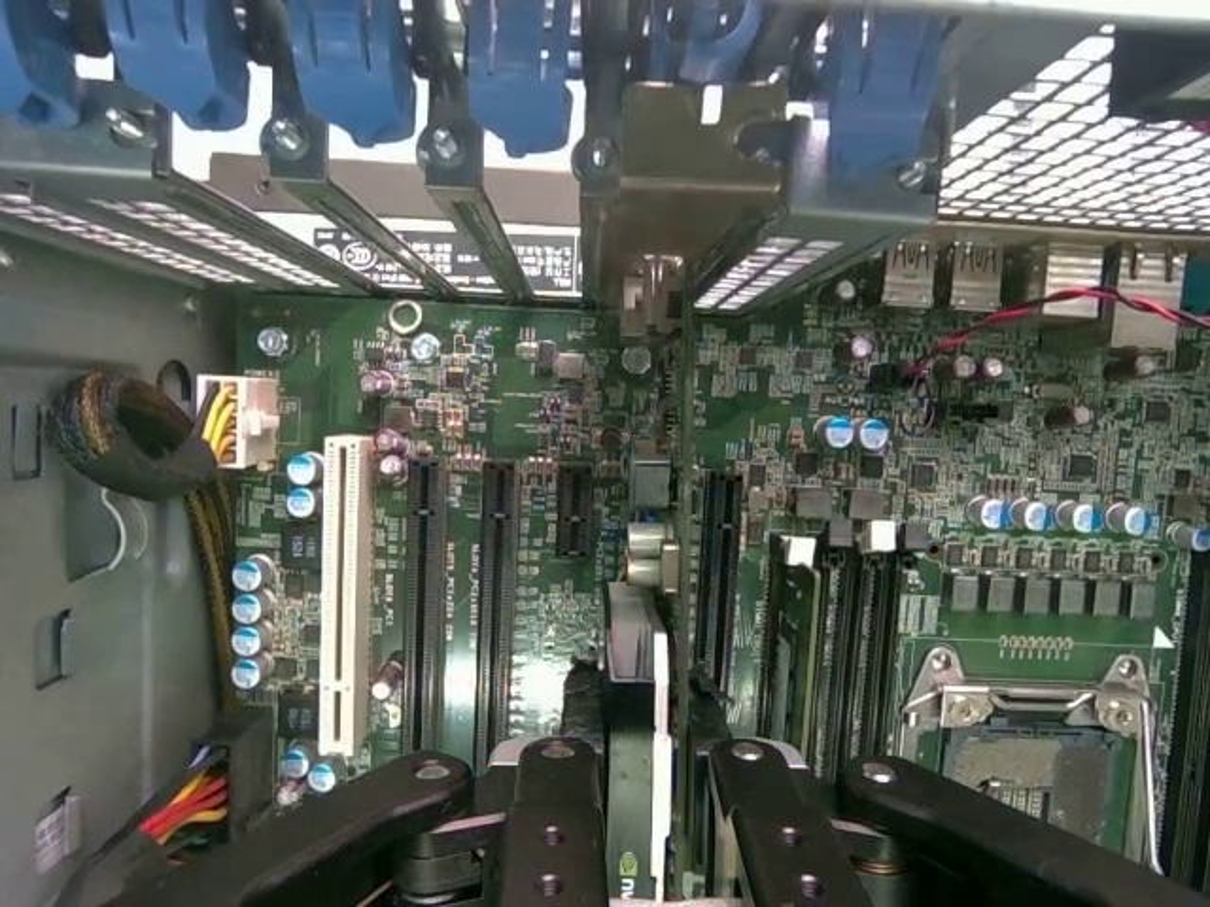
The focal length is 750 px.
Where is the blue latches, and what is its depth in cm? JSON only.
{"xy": [509, 67], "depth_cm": 8.3}
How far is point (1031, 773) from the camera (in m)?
0.216
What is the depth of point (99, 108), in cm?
9.3
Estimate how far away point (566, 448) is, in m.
0.208
